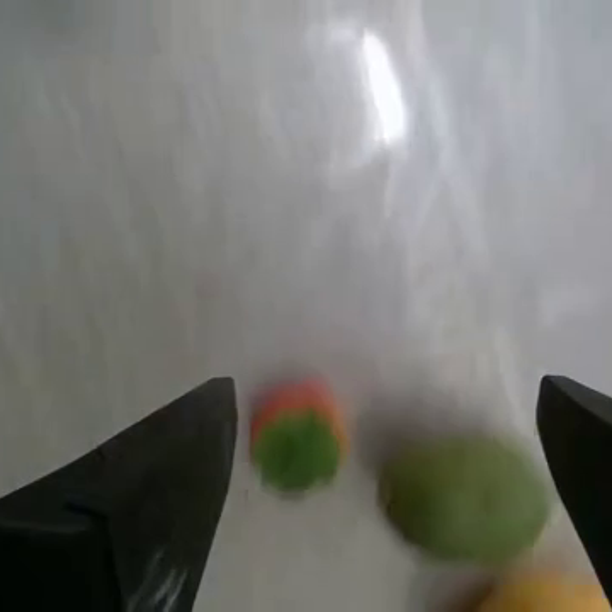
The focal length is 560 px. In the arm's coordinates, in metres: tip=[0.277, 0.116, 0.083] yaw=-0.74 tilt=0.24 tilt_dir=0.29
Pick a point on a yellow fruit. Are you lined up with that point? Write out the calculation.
Yellow fruit: at (536, 589)
Spot straight below the gripper: (332, 321)
Gap right in the picture: about 0.085 m
Gap up in the picture: about -0.114 m
Picture right, in the arm's axes = (cos(yaw), sin(yaw)) = (cos(-0.74), sin(-0.74)) = (0.738, -0.674)
Picture up, in the arm's axes = (-sin(yaw), cos(yaw)) = (0.674, 0.738)
Move = gap right * picture right + gap up * picture up = 0.085 * (0.738, -0.674) + (-0.114) * (0.674, 0.738) = (-0.014, -0.141) m
New position = tip + move = (0.277, 0.116) + (-0.014, -0.141) = (0.263, -0.025) m
Distance to move = sqrt((-0.014)^2 + (-0.141)^2) = 0.142 m
Lined up (within 0.02 m)? 0.142 >= 0.02, so no
